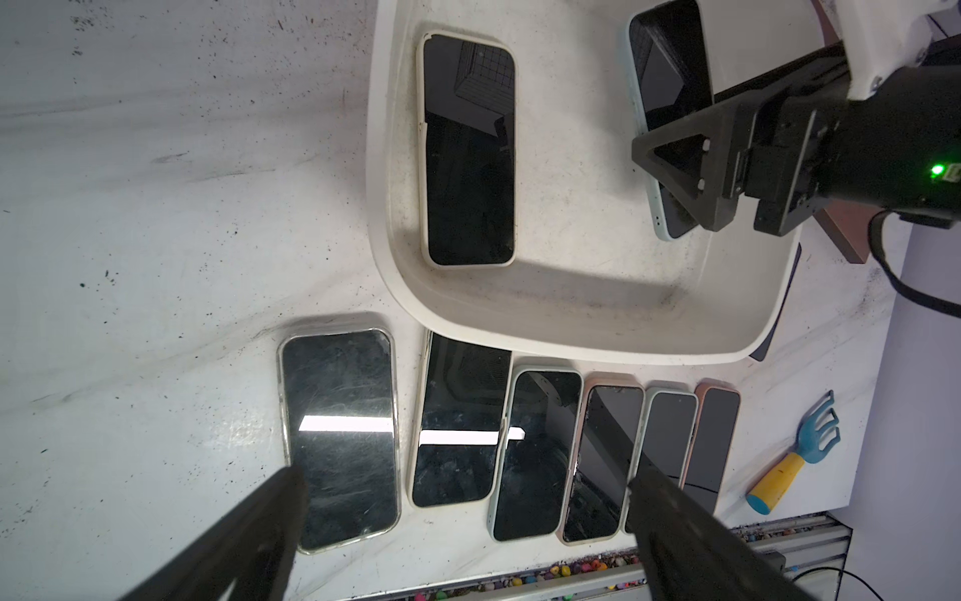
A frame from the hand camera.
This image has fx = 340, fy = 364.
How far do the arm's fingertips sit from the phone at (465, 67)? about 0.252 m
